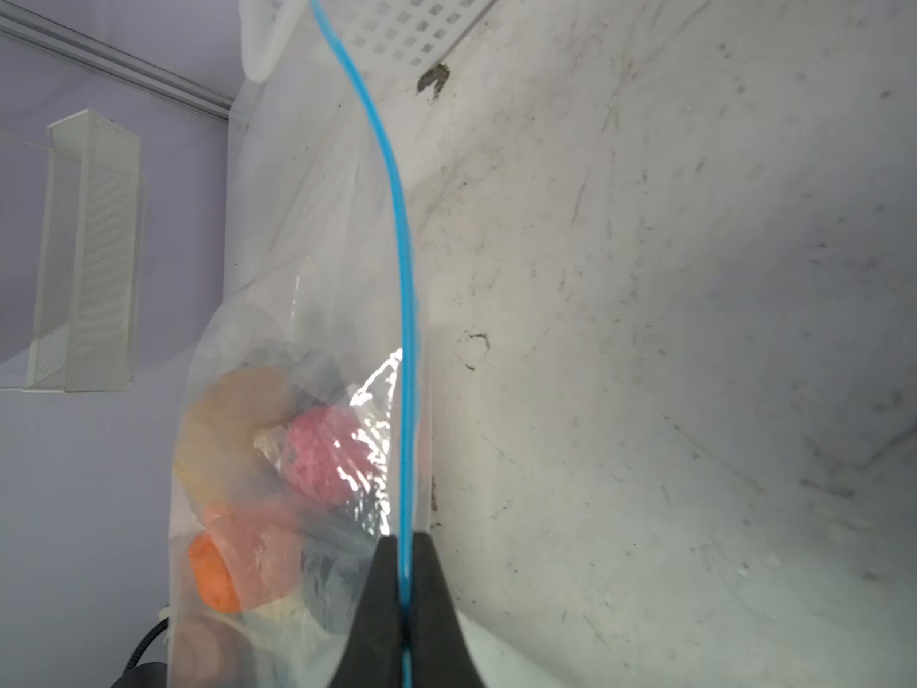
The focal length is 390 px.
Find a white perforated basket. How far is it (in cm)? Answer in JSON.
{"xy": [81, 347], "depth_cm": 45.2}
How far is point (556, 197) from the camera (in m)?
0.18
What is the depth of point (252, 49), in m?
0.22
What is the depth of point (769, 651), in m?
0.11
